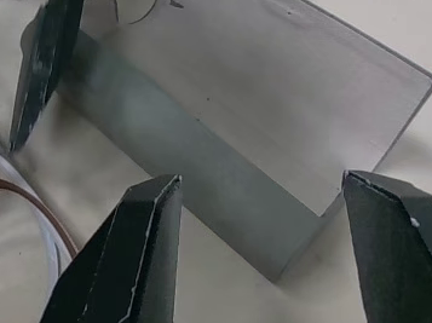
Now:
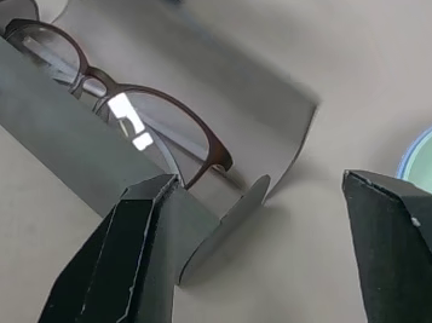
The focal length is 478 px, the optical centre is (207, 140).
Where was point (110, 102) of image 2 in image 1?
moved
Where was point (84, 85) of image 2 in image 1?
moved
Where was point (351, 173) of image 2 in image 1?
on the gripper
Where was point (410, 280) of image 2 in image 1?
on the gripper
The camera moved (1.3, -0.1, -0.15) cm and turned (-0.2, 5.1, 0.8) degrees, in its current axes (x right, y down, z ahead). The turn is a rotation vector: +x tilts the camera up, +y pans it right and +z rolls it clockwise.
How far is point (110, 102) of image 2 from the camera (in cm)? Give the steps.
In image 1: it moved, so can't triangulate
Depth ≈ 21.7 cm
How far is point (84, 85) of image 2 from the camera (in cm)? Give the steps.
In image 1: it moved, so can't triangulate
Depth ≈ 22.1 cm
